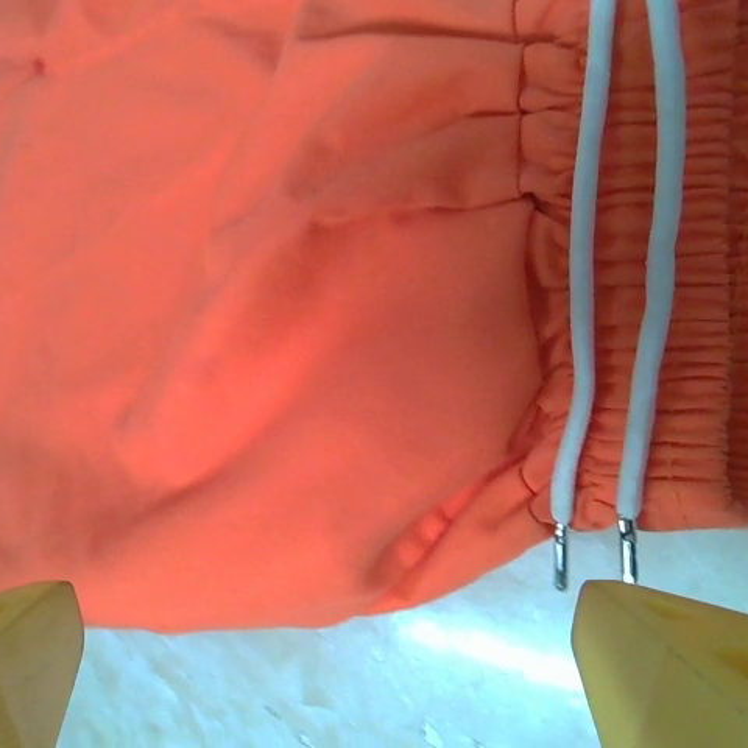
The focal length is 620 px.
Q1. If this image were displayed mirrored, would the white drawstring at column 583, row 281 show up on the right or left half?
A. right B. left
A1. B. left

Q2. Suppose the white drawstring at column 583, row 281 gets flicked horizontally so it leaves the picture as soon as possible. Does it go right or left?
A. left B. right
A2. B. right

